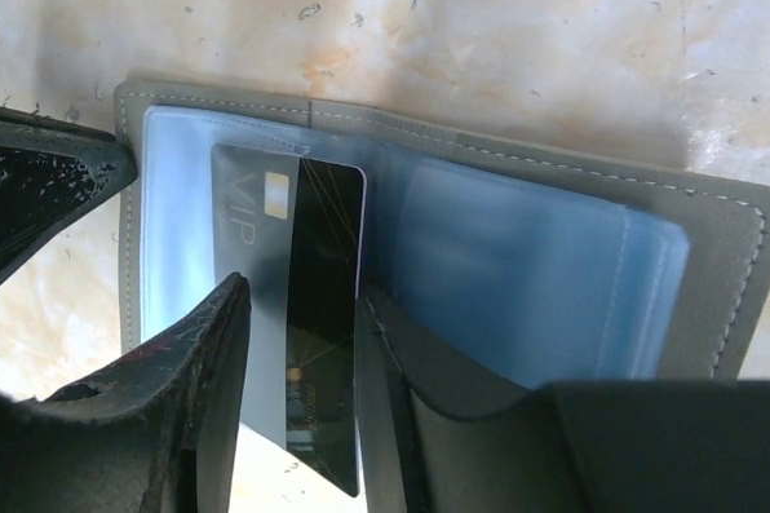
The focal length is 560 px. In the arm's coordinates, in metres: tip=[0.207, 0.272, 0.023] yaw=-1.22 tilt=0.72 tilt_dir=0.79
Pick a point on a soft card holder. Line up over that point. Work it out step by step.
Soft card holder: at (725, 268)
Spot straight below the gripper: (300, 283)
Error right in the image ≈ 0.096 m
Error up in the image ≈ 0.015 m
Image right, in the arm's axes = (cos(yaw), sin(yaw)) = (cos(-1.22), sin(-1.22)) = (0.344, -0.939)
Image up, in the arm's axes = (-sin(yaw), cos(yaw)) = (0.939, 0.344)
Move = error right × image right + error up × image up = 0.096 × (0.344, -0.939) + 0.015 × (0.939, 0.344) = (0.047, -0.085) m
Target = tip + move = (0.207, 0.272) + (0.047, -0.085) = (0.254, 0.187) m
Length of the move = √(0.047² + (-0.085)²) = 0.097 m
Lined up before the move (within 0.02 m)? 0.097 ≥ 0.02, so no
